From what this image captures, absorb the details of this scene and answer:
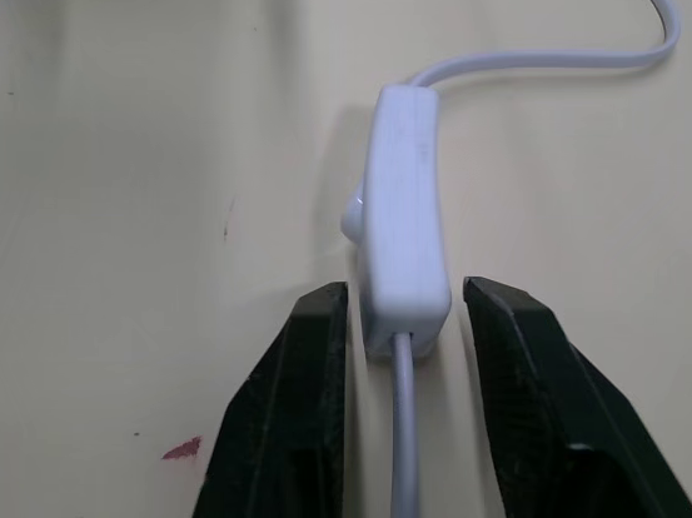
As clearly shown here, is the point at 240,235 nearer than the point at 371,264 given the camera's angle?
No

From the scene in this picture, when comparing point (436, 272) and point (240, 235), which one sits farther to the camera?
point (240, 235)

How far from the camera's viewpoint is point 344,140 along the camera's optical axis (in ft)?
0.48

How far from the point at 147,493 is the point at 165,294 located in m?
0.04

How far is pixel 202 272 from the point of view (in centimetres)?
12.0

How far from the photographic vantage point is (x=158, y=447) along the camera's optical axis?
0.10 metres

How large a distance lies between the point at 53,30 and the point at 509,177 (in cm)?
14.5

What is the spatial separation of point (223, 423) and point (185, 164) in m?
0.09

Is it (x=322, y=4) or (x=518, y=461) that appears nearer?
(x=518, y=461)

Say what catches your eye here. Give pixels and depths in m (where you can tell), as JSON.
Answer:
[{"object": "switch", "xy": [406, 222], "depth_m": 0.090}, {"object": "thin white cord", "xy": [552, 61]}]

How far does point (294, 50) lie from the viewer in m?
0.16

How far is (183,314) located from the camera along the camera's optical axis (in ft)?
0.37

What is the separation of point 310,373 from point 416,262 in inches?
1.15

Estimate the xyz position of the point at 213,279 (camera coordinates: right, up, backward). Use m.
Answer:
(-0.032, -0.005, -0.119)

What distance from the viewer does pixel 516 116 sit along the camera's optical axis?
15.4 centimetres

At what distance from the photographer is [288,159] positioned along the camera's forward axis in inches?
5.49

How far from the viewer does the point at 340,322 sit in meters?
0.08

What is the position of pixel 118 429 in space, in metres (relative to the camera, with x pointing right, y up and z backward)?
(-0.046, -0.035, -0.102)
